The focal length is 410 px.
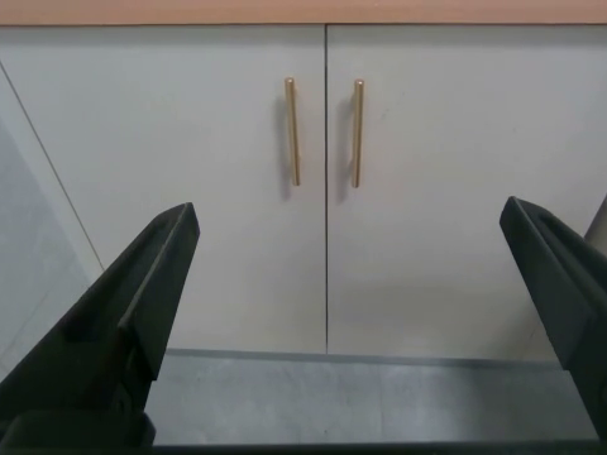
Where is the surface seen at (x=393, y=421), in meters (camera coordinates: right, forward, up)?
(0.200, 0.887, -0.431)

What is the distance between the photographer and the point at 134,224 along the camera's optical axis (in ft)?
2.259

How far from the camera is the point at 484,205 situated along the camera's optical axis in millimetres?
601

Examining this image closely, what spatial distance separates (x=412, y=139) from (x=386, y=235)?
0.576 feet

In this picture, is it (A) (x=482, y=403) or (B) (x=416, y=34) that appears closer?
(B) (x=416, y=34)

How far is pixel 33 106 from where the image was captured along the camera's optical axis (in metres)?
0.565

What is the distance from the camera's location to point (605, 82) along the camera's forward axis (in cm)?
46.9

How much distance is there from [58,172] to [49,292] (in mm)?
205

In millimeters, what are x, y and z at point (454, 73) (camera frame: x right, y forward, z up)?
(180, 478, 183)

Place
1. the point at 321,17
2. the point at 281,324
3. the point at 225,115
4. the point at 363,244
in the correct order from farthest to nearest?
the point at 281,324 > the point at 363,244 > the point at 225,115 > the point at 321,17

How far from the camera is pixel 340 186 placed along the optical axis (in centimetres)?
60.3

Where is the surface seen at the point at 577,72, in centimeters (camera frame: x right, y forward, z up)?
(32.3, 46.4, 18.3)

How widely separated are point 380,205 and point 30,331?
1.899 ft

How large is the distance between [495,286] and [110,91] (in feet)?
2.236

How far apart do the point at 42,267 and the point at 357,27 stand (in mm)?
599

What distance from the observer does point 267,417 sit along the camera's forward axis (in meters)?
0.914

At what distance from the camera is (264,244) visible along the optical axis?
697 mm

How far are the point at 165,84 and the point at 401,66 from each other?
0.967 ft

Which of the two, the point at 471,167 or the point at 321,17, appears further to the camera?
the point at 471,167

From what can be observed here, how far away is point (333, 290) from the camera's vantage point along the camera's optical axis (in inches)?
29.96

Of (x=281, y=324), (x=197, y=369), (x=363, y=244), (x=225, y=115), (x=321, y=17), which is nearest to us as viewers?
(x=321, y=17)

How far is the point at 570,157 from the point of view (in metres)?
0.536

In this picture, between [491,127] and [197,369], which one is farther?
[197,369]
